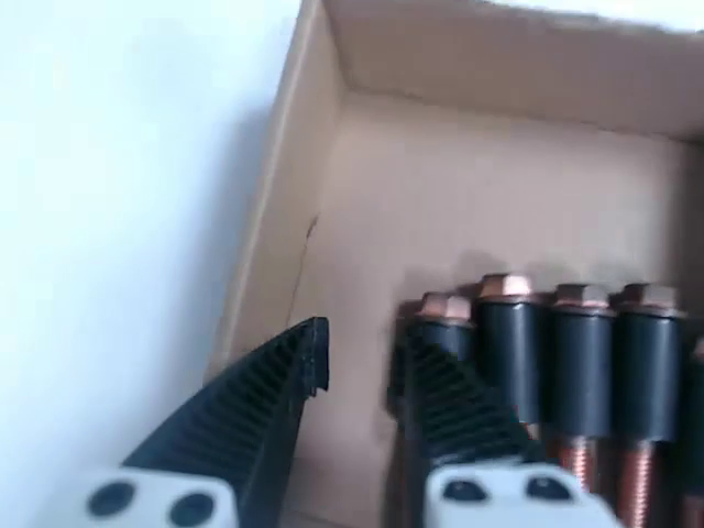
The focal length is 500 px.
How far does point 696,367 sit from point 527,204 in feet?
0.229

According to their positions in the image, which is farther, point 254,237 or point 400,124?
point 400,124

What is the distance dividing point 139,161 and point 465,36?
12.8 cm

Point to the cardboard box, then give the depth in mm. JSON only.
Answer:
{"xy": [281, 210], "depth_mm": 141}

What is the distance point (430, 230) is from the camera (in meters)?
0.171

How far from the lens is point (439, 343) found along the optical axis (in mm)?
140

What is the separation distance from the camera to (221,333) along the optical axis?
12.1 centimetres

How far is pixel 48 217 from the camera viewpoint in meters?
0.192

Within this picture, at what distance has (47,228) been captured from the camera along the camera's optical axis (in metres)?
0.191

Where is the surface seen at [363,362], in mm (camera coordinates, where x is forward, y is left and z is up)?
(166, -5, -35)

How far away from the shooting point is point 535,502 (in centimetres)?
7.3

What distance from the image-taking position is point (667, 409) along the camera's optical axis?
14.3 centimetres

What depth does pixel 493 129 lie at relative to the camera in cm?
17.5

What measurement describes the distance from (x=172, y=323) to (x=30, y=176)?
0.084 meters

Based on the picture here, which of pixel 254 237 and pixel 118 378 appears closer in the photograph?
pixel 254 237

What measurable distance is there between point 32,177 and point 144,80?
0.058 meters

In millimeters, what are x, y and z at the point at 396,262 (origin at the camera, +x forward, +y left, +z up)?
(171, -17, -1)

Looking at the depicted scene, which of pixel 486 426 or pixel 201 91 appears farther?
pixel 201 91
